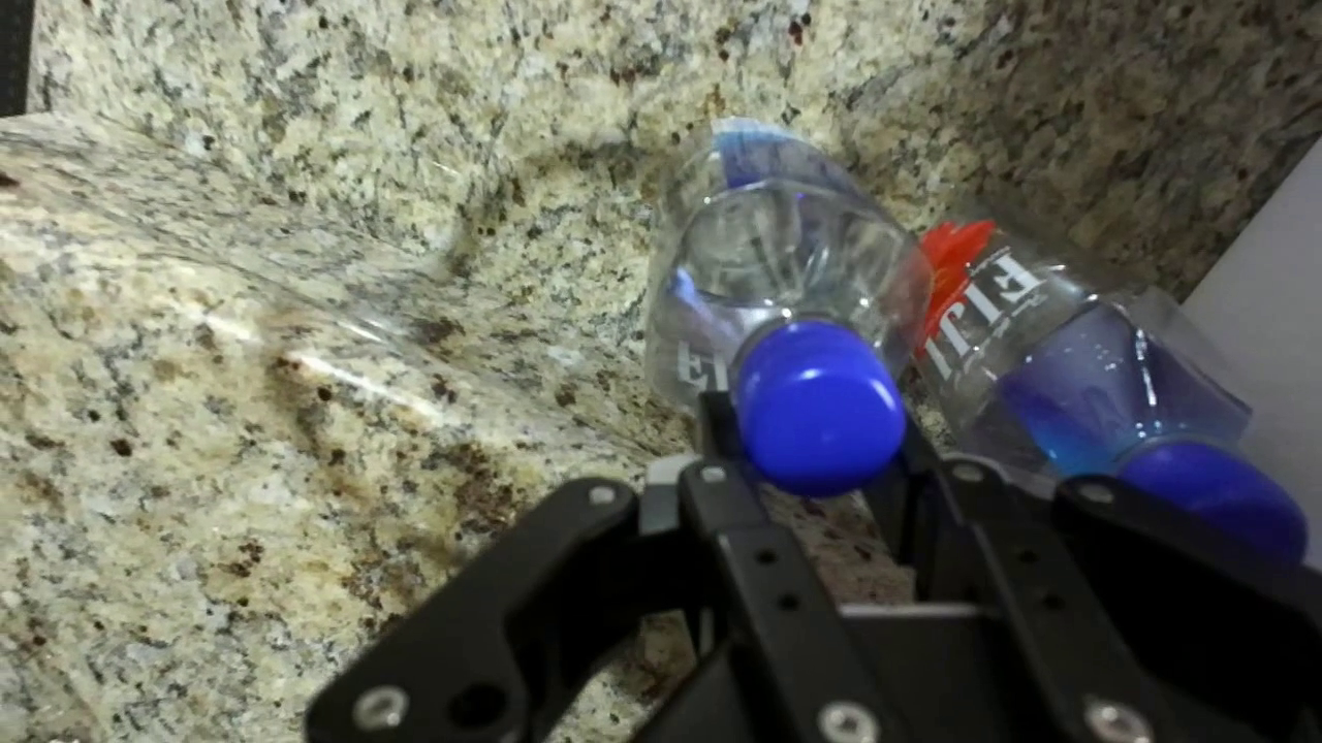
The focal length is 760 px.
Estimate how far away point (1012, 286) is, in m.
0.209
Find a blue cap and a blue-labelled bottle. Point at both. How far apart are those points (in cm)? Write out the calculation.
Blue cap: pixel (819, 409), depth ≈ 13.5 cm
Blue-labelled bottle: pixel (1080, 383), depth ≈ 17.9 cm
Difference across the image ≈ 7.1 cm
Depth difference = 17.9 − 13.5 = 4.4 cm
Straight-line distance = √(difference across the image² + depth difference²) = √(7.1² + 4.4²) = 8.4 cm
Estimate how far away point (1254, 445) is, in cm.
24.5
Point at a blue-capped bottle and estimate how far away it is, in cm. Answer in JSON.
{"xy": [791, 277], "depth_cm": 16.9}
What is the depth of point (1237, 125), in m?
0.279
